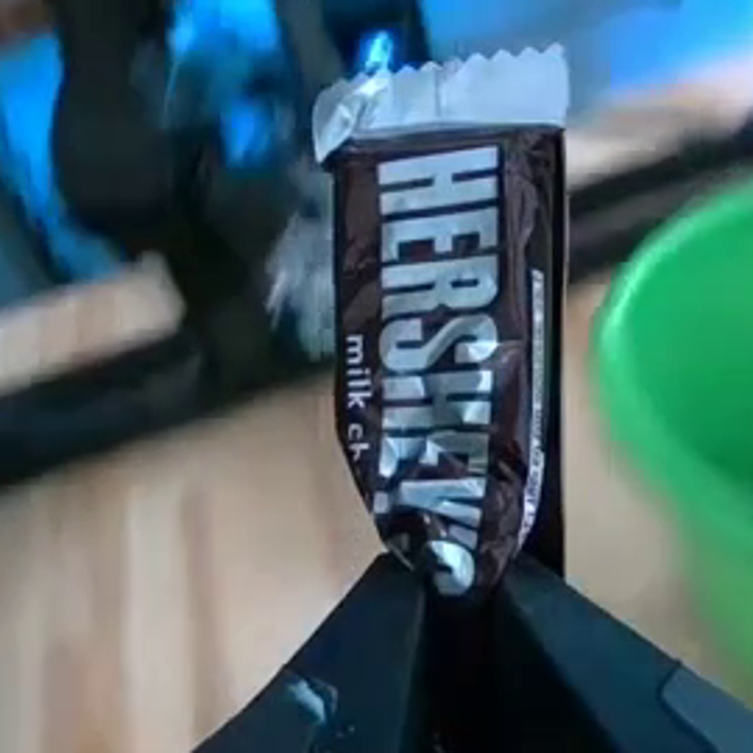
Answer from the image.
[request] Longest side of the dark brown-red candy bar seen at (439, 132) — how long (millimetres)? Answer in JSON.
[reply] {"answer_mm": 58}
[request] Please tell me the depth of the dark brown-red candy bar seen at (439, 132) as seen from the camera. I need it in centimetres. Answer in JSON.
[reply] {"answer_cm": 9.9}
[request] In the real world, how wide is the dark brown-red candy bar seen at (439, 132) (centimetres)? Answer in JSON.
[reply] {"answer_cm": 2.4}
